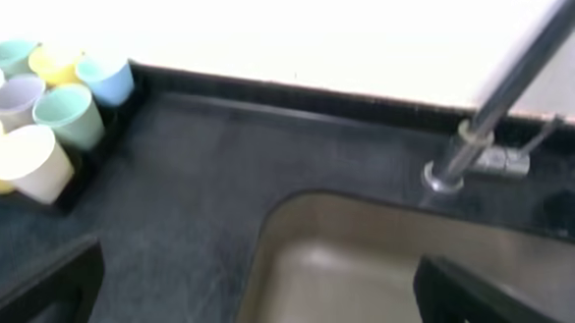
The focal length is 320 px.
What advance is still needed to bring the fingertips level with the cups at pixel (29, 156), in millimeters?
Roughly 255 mm ahead of the tips.
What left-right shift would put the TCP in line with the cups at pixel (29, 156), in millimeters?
277 mm to the left, roughly.
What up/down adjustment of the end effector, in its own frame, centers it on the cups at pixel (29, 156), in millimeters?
It's 111 mm down.
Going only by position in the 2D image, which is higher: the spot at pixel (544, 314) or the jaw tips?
The jaw tips are higher in the 2D image.
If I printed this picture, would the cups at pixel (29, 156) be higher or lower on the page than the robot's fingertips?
The cups at pixel (29, 156) is higher in the picture.
